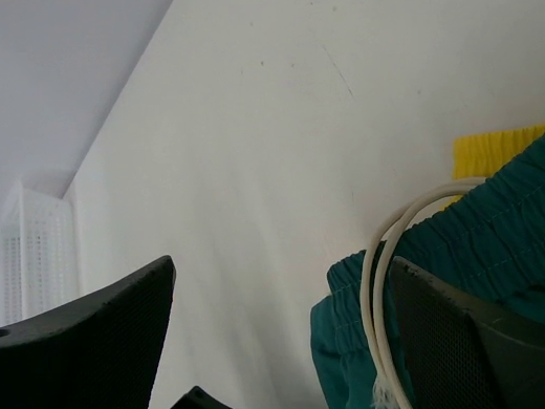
Of pixel x=450, y=99 and pixel x=338, y=88, the camera is closer to pixel x=450, y=99.
The camera's distance to pixel x=55, y=3 comes out to 0.547m.
The camera is separated from pixel x=73, y=59 by 0.627m.
Pixel x=475, y=40 sits 0.285m from the camera.
